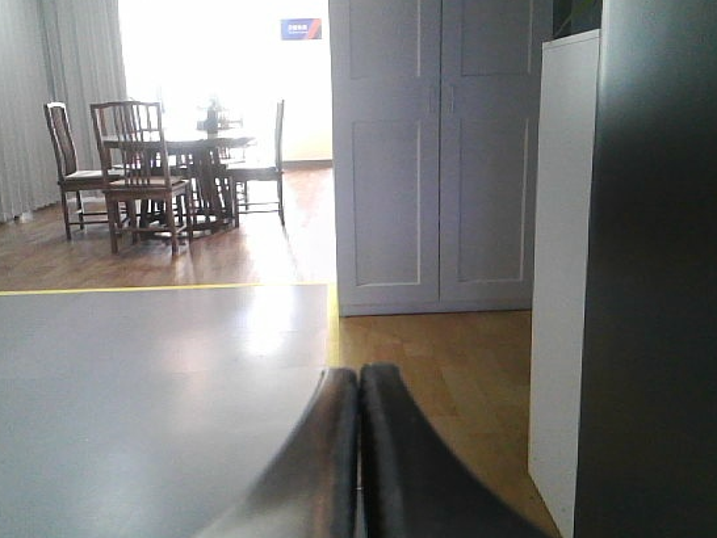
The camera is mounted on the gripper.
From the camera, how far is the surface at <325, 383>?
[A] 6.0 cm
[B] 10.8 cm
[B]
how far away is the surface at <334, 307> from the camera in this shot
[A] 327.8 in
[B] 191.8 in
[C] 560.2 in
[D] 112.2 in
[D]
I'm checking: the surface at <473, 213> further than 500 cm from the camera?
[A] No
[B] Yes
[A]
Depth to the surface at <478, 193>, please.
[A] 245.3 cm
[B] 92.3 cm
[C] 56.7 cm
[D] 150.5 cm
[A]
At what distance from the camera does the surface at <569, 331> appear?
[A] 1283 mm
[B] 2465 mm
[A]
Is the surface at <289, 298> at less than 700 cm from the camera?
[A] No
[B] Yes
[B]
